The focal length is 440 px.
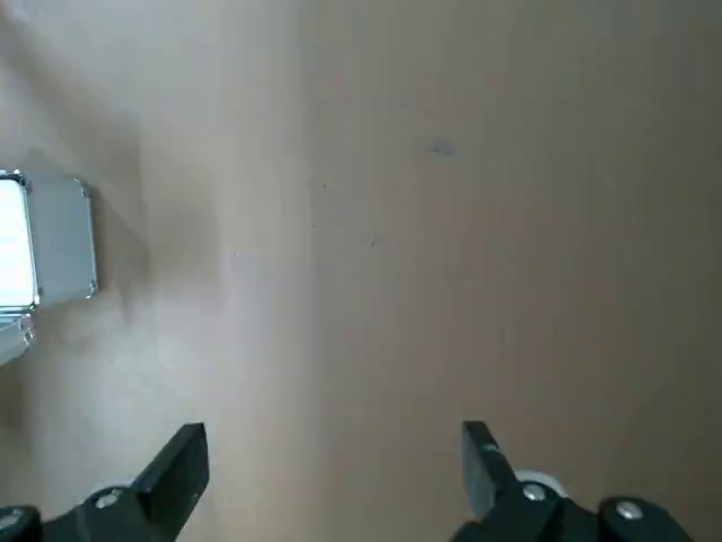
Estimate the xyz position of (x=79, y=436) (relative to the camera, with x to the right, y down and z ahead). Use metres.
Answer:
(-0.418, 0.242, 0.640)

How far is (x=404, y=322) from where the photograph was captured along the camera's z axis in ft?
1.996

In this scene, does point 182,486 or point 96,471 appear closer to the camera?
point 182,486

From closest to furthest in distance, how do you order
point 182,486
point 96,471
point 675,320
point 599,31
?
point 182,486 < point 599,31 < point 675,320 < point 96,471

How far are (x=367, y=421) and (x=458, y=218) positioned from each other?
31.4 cm

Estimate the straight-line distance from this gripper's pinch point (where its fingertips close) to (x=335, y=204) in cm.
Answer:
46.2

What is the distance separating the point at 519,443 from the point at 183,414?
0.487m

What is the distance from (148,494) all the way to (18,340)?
0.496m

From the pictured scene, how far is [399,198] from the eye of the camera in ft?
1.934

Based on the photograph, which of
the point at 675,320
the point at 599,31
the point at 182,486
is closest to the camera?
the point at 182,486

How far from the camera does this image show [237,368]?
0.622 meters

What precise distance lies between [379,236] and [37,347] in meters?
0.519

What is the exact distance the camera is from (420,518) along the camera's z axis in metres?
0.637

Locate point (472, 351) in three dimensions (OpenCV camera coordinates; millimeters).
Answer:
(153, 110, 611)

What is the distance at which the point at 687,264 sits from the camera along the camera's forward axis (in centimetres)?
58.9

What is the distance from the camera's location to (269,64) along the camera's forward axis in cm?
57.4

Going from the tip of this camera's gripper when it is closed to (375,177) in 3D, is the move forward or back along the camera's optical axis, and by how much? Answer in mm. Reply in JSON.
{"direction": "forward", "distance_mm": 432}

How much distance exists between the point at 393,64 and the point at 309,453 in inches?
21.66

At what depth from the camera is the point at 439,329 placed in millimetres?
608

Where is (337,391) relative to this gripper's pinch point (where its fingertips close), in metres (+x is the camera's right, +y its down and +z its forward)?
(-0.026, 0.113, 0.465)

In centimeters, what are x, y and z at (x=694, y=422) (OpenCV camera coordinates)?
(46.8, 21.1, 61.1)

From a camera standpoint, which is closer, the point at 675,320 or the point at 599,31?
the point at 599,31

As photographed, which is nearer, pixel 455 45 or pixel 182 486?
pixel 182 486

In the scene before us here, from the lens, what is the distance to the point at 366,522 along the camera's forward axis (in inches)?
25.20

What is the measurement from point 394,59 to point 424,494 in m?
0.607

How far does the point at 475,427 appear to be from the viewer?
130 millimetres

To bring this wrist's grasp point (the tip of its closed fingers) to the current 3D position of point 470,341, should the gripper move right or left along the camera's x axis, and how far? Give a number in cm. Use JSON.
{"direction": "right", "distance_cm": 16.0}
